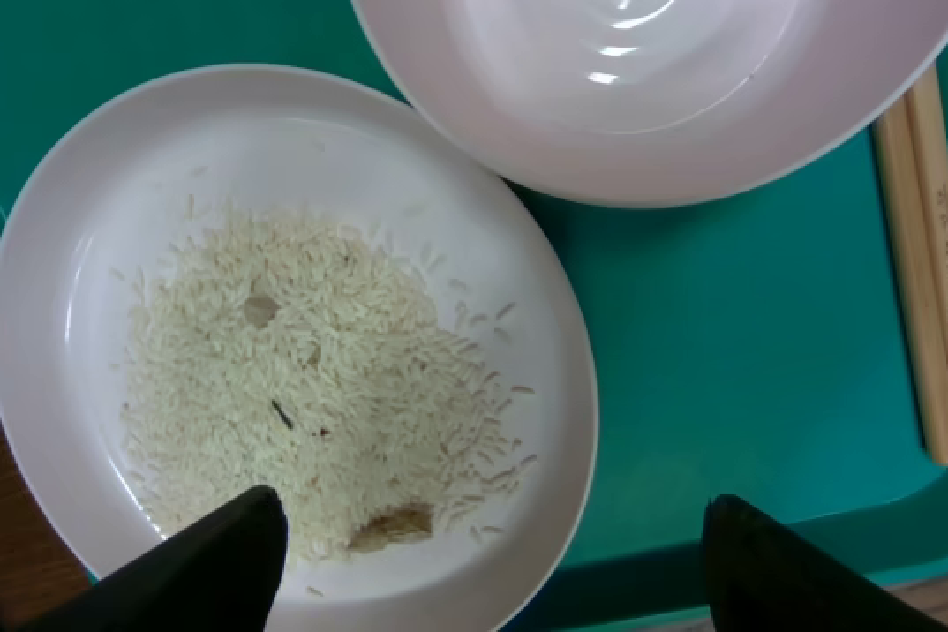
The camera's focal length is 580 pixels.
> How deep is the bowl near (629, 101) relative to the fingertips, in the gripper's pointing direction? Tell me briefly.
That'd be 9.0 centimetres.
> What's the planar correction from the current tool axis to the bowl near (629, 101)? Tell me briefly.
The gripper should go 3.6 centimetres right and 5.7 centimetres up.
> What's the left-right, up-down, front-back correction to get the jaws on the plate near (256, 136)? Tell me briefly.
It needs 6.6 centimetres left, 4.7 centimetres up and 9.3 centimetres forward.
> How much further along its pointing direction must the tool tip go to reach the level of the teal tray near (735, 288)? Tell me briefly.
Roughly 7.6 centimetres.
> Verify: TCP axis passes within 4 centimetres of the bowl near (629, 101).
no
